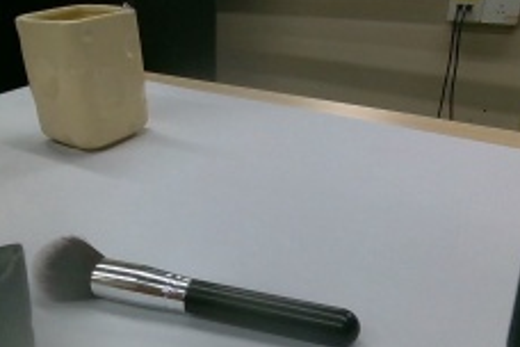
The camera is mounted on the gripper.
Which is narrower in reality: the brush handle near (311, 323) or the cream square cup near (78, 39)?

brush handle

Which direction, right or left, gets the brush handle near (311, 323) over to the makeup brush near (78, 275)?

left

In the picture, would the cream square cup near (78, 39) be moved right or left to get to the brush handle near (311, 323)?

right

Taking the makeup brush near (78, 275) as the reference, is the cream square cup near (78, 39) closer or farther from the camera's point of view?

farther

